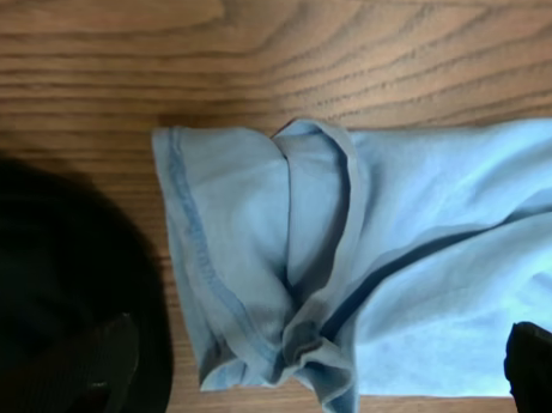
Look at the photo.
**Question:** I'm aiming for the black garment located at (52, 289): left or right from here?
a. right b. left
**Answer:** b

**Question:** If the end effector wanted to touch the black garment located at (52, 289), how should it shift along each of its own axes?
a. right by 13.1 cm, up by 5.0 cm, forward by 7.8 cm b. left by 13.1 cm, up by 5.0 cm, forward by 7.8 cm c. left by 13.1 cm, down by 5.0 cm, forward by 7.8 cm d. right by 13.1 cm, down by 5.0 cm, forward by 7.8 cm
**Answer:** c

